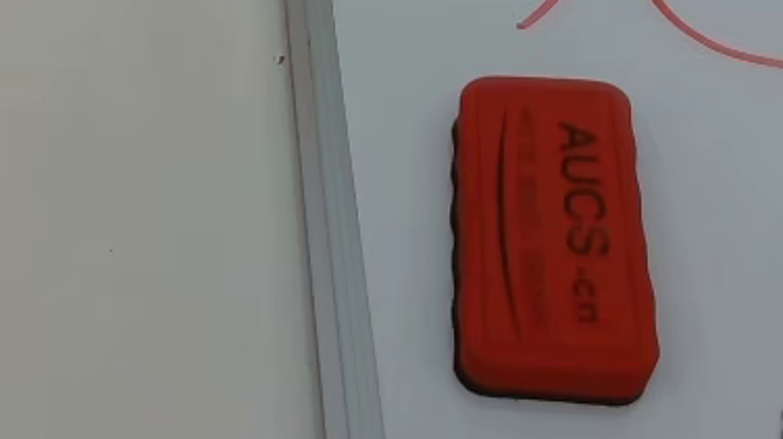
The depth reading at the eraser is 39.6 centimeters.
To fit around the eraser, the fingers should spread 5.9 centimeters.
